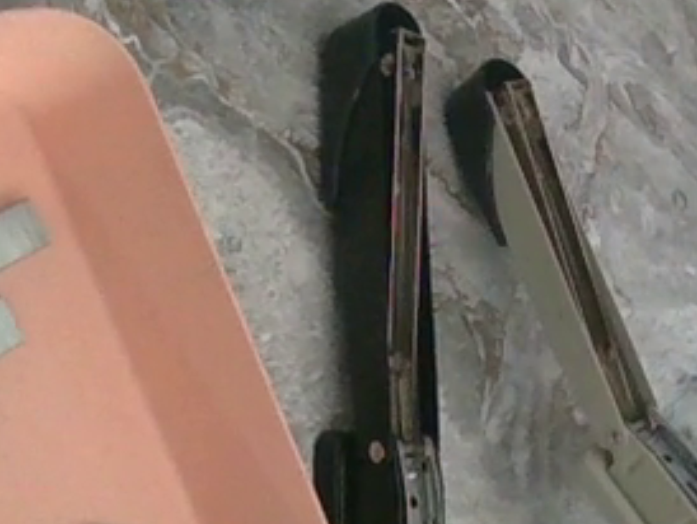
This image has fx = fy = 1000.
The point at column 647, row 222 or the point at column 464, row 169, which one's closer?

the point at column 464, row 169

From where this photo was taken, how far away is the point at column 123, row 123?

244 mm

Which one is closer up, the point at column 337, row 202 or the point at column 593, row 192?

the point at column 337, row 202

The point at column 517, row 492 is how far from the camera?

381 mm

